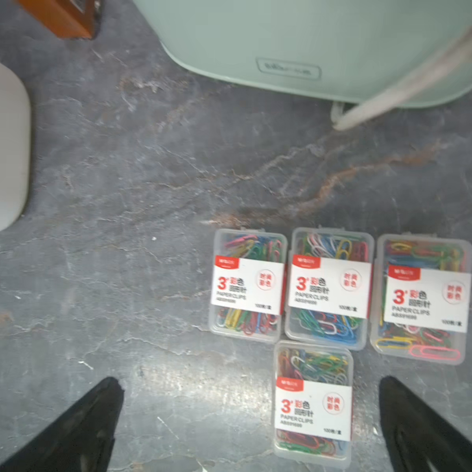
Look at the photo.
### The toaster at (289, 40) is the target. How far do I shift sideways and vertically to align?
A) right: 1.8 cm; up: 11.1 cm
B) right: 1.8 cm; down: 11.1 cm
A) right: 1.8 cm; up: 11.1 cm

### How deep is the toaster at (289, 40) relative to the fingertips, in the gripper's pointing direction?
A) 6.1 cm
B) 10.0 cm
B) 10.0 cm

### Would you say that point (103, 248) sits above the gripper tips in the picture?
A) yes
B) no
A) yes

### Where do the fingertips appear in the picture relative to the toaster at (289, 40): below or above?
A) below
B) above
A) below

